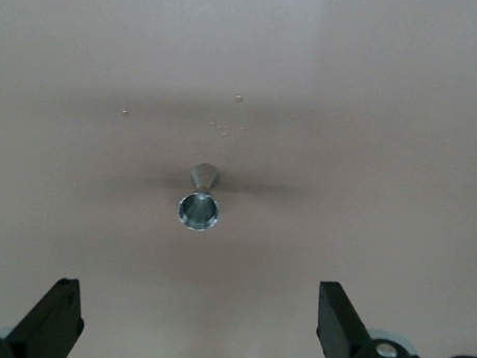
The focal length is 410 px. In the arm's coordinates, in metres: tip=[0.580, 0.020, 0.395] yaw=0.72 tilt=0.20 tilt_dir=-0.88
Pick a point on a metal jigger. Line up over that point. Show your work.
Metal jigger: at (206, 208)
Where the gripper would land: (220, 96)
Error right in the image ≈ -0.019 m
Error up in the image ≈ -0.125 m
Image right, in the arm's axes = (cos(yaw), sin(yaw)) = (cos(0.72), sin(0.72)) = (0.752, 0.659)
Image up, in the arm's axes = (-sin(yaw), cos(yaw)) = (-0.659, 0.752)
Move = error right · image right + error up · image up = -0.019 · (0.752, 0.659) + (-0.125) · (-0.659, 0.752) = (0.068, -0.107) m
New position = tip + move = (0.580, 0.020) + (0.068, -0.107) = (0.648, -0.087) m
Length of the move = √(0.068² + (-0.107)²) = 0.127 m
Already lined up (within 0.02 m)? 0.127 ≥ 0.02, so no
